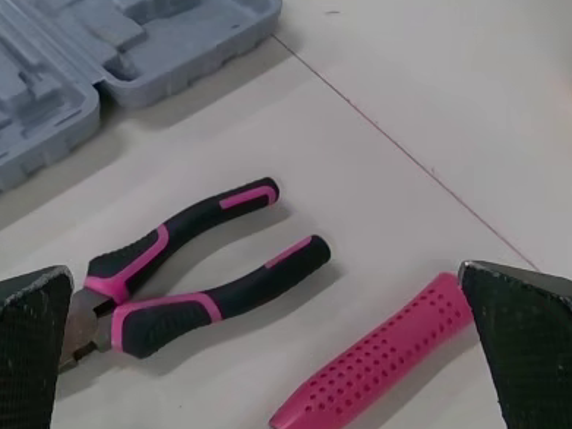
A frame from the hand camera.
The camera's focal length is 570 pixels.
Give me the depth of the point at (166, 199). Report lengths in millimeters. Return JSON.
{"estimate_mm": 273}
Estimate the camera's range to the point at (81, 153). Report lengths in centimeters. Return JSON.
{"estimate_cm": 28.7}
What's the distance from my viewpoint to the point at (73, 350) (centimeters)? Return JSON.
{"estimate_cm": 21.4}
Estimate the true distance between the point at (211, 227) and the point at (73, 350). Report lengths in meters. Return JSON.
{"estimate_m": 0.083}
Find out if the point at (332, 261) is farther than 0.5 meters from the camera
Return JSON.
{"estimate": false}
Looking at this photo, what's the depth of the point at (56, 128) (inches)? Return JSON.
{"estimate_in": 10.8}
